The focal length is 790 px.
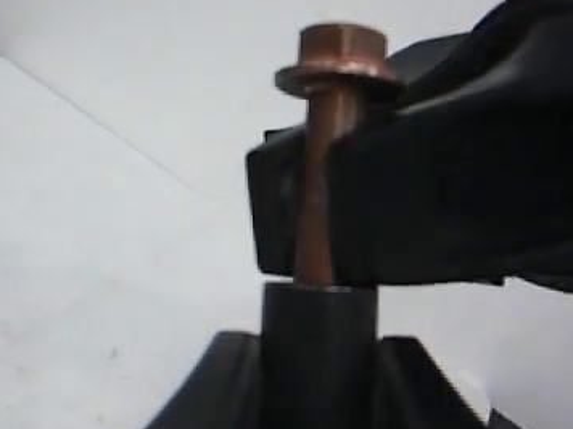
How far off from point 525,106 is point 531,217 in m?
0.018

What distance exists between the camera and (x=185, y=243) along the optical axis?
0.678 metres

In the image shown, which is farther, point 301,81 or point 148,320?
point 148,320

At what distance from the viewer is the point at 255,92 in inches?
27.75

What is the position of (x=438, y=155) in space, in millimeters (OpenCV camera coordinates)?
(23, -9, 118)

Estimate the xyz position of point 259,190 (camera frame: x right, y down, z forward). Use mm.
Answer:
(-4, -4, 128)

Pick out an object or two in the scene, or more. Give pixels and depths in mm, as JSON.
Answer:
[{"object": "sleeve", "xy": [314, 410], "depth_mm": 109}]

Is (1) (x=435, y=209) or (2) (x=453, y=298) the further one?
(2) (x=453, y=298)

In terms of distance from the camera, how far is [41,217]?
59.0cm

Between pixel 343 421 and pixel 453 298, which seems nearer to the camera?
pixel 343 421

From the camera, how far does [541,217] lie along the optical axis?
0.130 m

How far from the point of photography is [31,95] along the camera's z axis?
0.774 m

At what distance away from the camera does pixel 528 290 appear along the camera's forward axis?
68.7 centimetres

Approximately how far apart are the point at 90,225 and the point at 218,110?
0.172m

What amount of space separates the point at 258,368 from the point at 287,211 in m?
0.026

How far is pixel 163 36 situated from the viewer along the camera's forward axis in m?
0.718

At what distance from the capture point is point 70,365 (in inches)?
18.50

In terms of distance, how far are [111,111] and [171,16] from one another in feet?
0.380
